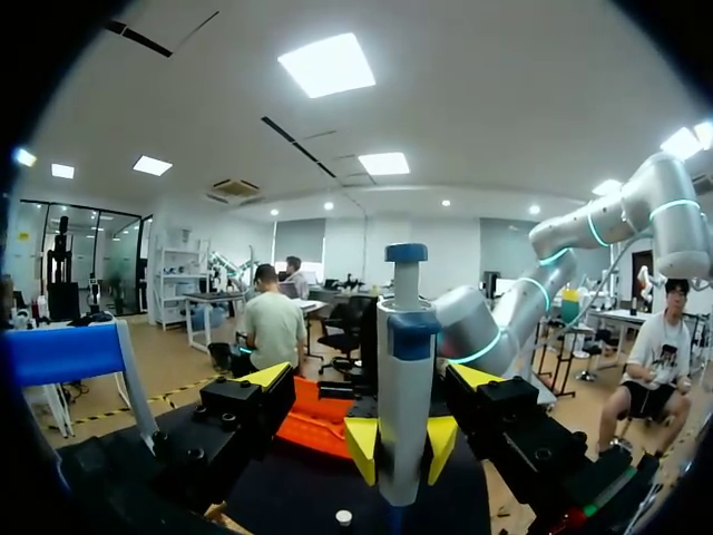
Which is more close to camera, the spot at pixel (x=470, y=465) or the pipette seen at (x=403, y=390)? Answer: pipette seen at (x=403, y=390)
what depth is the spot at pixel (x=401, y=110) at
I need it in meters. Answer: 1.795
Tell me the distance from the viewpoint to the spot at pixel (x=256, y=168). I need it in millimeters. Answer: 2937
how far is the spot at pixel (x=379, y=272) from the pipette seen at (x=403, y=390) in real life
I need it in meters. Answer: 5.179
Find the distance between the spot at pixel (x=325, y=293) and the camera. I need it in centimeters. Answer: 511.0
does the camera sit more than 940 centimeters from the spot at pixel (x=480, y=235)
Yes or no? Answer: no
